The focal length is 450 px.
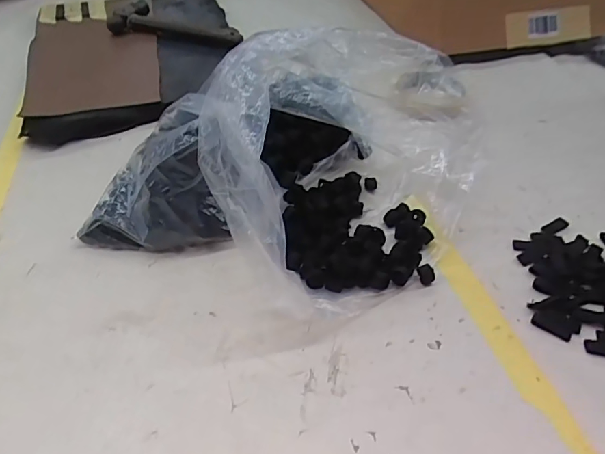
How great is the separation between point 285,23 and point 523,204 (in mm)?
628

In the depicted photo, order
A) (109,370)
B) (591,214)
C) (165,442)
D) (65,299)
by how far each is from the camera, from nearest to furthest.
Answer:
1. (165,442)
2. (109,370)
3. (65,299)
4. (591,214)

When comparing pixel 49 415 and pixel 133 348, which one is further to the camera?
pixel 133 348

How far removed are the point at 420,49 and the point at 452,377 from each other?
25.5 centimetres

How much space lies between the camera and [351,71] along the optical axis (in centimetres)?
38.2

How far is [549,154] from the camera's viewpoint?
1.615 ft

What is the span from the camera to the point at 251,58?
10.11 inches

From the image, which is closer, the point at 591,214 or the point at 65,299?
the point at 65,299

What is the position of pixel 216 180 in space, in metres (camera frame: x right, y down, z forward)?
(-0.055, -0.029, 0.284)

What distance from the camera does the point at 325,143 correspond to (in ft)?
1.46

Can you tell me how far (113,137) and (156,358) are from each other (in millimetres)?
286

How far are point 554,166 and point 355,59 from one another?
0.25 meters

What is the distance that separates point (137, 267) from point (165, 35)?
0.42 metres

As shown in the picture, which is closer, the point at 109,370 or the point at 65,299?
the point at 109,370

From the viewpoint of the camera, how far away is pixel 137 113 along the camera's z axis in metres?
0.50

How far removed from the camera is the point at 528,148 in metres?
0.49

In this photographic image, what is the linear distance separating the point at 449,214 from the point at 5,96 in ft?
1.69

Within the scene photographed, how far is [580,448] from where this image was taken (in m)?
0.28

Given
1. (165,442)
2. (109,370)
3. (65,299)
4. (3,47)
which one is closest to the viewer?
(165,442)

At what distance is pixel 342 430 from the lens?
277mm

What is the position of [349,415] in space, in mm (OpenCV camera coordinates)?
(29, 118, 283)

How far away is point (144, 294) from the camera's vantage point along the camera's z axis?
0.34m

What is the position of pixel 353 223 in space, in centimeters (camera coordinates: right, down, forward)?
(4.5, -0.3, 40.4)
